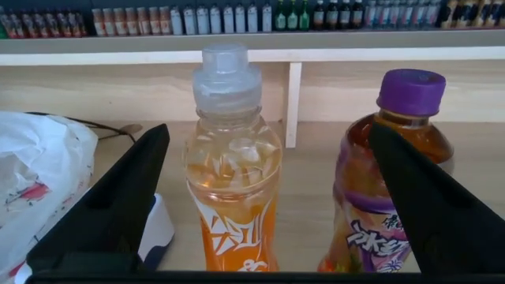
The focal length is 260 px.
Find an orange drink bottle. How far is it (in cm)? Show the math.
Location: (233, 181)
Opposite edges: (185, 157), (282, 157)
Size in the image = 282 − 185 = 97 px
Real size ≈ 5.9 cm
Depth = focal length × real size / size in the image = 260 × 5.9 / 97 = 15.8 cm
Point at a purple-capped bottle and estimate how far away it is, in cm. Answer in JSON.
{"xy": [366, 200], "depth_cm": 15.1}
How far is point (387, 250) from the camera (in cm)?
16.1
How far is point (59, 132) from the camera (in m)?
0.42
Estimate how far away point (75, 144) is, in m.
0.40
